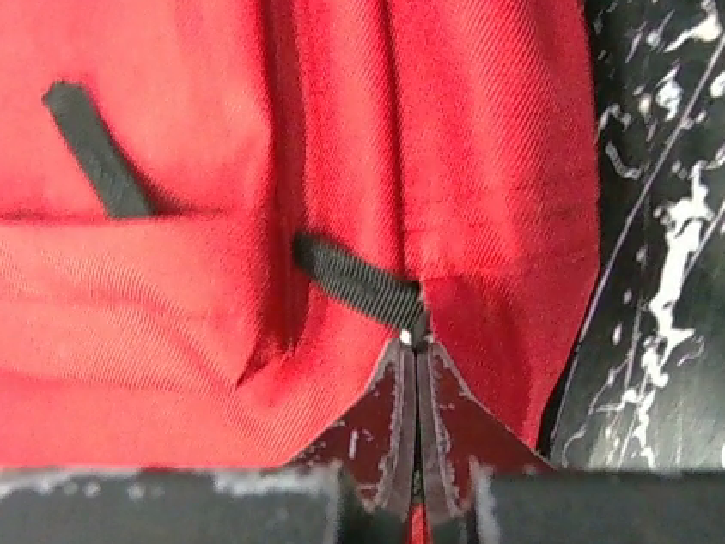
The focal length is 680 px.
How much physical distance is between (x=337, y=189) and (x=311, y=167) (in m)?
0.011

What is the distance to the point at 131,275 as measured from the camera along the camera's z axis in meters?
0.199

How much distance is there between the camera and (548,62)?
16.4 centimetres

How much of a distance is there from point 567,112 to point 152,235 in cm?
11.9

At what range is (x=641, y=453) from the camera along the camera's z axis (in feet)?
0.662

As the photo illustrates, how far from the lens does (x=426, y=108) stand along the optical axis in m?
0.181

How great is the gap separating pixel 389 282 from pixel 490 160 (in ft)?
0.141

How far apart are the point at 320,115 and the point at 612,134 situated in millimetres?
88

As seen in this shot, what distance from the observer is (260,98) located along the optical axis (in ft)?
0.628

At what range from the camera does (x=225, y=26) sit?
19.4 centimetres

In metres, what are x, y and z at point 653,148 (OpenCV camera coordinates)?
(0.086, -0.037, 0.192)

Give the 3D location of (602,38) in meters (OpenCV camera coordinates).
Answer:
(0.073, -0.071, 0.198)

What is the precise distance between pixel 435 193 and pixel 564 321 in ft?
0.166

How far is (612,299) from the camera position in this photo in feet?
0.666

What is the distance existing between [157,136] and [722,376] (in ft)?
0.604

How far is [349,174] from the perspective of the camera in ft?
0.629

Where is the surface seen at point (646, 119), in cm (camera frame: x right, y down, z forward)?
(8.4, -4.5, 19.2)

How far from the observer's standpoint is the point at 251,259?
19.2 centimetres
